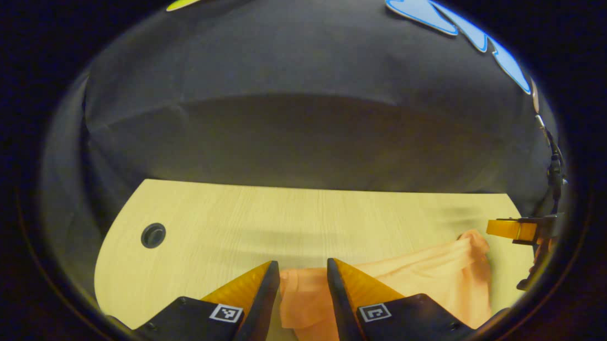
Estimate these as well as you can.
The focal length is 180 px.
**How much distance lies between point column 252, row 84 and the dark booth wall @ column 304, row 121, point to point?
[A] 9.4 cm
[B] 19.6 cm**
[A]

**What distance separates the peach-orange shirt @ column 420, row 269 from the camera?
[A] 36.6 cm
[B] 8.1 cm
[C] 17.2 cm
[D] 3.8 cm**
[C]

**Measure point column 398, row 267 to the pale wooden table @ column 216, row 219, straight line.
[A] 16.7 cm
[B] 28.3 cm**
[B]

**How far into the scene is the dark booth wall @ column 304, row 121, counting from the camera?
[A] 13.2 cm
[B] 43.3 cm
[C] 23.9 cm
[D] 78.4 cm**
[C]

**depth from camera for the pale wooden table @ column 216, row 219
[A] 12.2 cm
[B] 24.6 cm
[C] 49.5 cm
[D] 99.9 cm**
[B]

